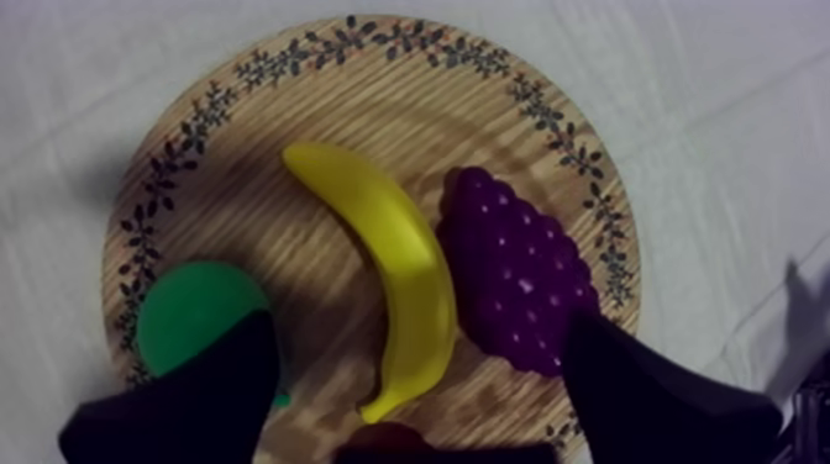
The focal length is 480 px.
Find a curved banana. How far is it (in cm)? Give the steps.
Position in the image: (364, 195)
Opposite edges: (346, 149), (420, 393)
Apparent size = sqrt((420 - 346)**2 + (393 - 149)**2) = 255 px
Real size ~ 13.9 cm
Distance = focal length * real size / apparent size = 480 * 13.9 / 255 = 26.2 cm
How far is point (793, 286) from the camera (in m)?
0.34
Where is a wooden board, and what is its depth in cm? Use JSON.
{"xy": [393, 88], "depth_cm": 26.4}
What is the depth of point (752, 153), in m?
0.33
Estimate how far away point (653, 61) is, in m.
0.31
